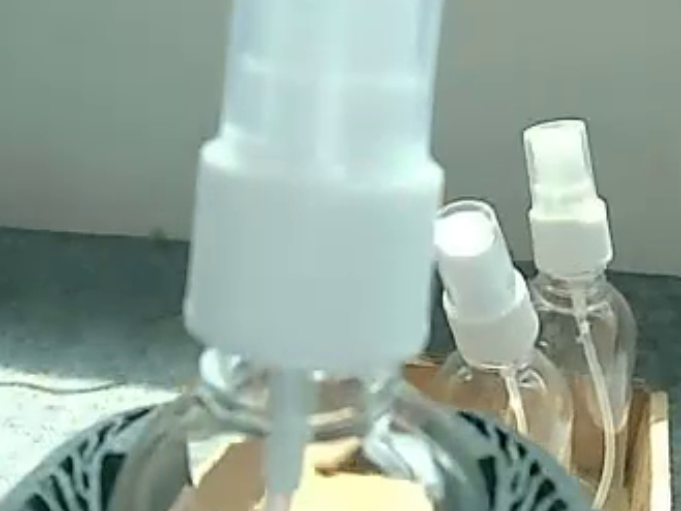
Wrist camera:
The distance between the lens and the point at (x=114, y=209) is 53.2cm.
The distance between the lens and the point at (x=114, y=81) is 48.8cm.
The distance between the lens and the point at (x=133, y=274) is 49.8cm.
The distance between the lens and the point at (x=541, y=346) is 28.1cm.
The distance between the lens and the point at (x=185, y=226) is 52.4cm.
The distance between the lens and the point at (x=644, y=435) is 31.6cm.
